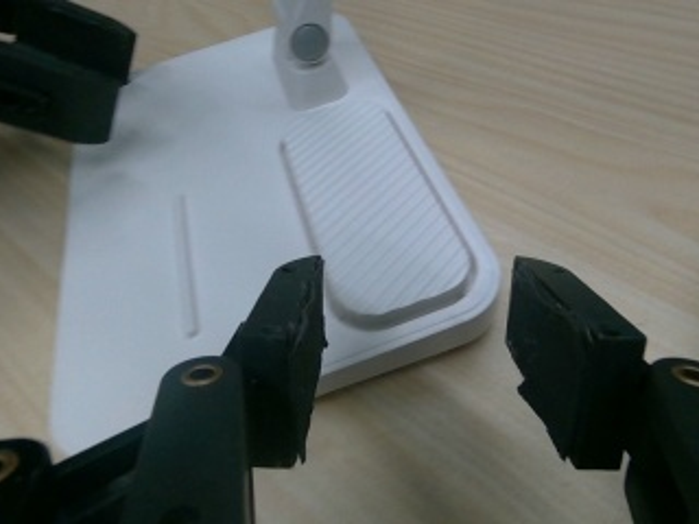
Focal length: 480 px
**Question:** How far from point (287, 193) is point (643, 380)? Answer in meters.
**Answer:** Close to 0.117 metres.

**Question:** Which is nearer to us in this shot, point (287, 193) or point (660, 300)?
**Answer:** I'd say point (660, 300).

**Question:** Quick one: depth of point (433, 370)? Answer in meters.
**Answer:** Roughly 0.128 metres from the viewpoint.

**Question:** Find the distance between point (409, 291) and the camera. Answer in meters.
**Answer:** 0.126 metres.

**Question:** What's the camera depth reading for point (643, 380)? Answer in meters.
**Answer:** 0.065 metres or so.

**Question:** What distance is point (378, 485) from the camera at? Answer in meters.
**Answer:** Somewhere near 0.113 metres.

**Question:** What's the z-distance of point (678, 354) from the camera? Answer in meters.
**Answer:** It's about 0.121 metres away.

